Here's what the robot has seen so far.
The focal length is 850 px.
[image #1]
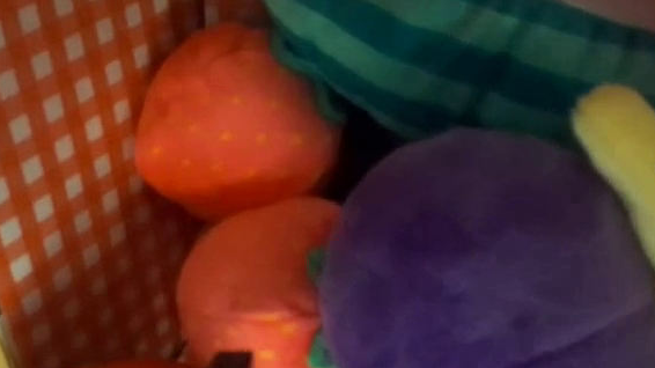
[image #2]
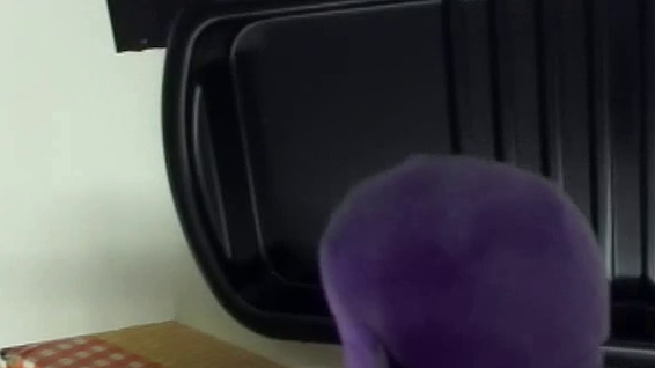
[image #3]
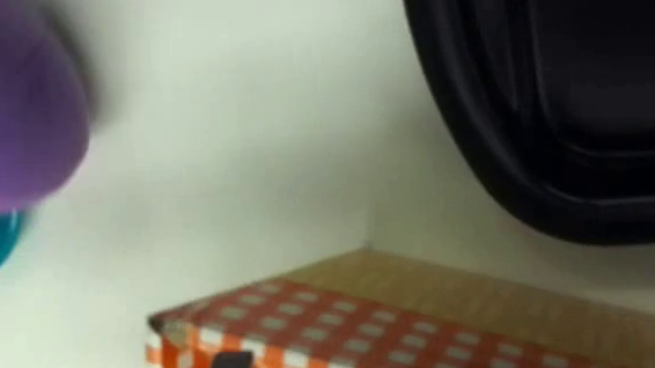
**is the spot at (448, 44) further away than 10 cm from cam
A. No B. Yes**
B. Yes

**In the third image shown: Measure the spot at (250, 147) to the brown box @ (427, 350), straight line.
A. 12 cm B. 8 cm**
A. 12 cm

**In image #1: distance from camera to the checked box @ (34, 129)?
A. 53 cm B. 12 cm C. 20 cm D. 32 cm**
C. 20 cm

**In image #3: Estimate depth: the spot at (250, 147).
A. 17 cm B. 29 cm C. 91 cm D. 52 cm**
B. 29 cm

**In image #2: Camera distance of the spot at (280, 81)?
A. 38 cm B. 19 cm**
A. 38 cm

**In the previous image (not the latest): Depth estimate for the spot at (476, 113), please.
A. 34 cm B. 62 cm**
A. 34 cm

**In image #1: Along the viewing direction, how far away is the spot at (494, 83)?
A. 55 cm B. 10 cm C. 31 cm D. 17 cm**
D. 17 cm

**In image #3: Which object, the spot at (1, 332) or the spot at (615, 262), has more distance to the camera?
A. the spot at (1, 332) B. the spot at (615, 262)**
A. the spot at (1, 332)

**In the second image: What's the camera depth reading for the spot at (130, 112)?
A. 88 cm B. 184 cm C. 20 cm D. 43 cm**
D. 43 cm

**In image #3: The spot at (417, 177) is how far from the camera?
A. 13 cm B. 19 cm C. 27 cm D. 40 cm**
C. 27 cm

